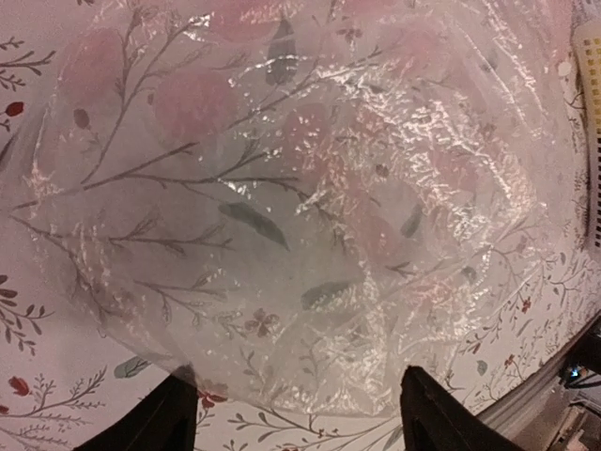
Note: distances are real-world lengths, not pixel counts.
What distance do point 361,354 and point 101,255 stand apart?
0.459 ft

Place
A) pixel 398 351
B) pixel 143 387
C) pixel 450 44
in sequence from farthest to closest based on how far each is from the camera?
pixel 398 351 → pixel 450 44 → pixel 143 387

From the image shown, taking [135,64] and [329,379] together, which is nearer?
[135,64]

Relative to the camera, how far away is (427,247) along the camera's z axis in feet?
0.56

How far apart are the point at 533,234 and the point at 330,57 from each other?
0.734ft

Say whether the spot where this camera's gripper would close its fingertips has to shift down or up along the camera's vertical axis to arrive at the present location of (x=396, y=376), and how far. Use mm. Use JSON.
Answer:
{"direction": "down", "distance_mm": 48}

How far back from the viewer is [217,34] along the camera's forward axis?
0.356 feet

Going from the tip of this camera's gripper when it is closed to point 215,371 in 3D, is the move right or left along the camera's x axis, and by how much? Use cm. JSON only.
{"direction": "left", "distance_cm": 3.9}

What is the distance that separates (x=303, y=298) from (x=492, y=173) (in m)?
0.15

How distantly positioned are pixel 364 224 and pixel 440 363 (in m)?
0.13

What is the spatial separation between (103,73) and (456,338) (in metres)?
0.26

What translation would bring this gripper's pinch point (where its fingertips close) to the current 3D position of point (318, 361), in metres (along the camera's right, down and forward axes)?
(0.011, 0.021, 0.063)

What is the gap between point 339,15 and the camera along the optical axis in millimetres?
125

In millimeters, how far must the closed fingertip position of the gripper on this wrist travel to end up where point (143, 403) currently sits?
49

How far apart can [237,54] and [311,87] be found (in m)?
0.03

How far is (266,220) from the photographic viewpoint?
0.431 ft

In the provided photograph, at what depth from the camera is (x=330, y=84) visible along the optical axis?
13.0 cm

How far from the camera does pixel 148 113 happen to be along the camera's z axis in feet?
0.35

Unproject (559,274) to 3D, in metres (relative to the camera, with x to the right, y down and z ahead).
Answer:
(0.284, 0.058, 0.265)

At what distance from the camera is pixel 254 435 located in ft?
0.50

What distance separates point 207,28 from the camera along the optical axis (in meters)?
0.11

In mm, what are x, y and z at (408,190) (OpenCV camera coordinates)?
(57, -16, 157)

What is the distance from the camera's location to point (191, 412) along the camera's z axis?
89mm

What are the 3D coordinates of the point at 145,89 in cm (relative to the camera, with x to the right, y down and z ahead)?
(-5.7, -4.9, 10.3)

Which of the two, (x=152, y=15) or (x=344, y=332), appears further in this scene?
(x=344, y=332)

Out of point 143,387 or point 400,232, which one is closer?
point 143,387

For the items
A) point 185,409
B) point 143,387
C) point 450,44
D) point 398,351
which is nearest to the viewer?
point 185,409
